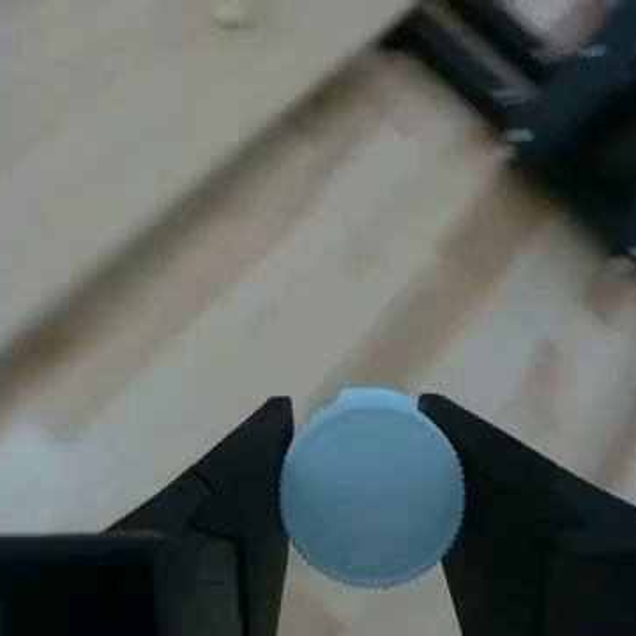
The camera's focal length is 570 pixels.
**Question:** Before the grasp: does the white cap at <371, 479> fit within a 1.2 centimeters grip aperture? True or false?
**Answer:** false

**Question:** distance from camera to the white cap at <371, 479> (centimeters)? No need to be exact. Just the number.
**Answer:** 8

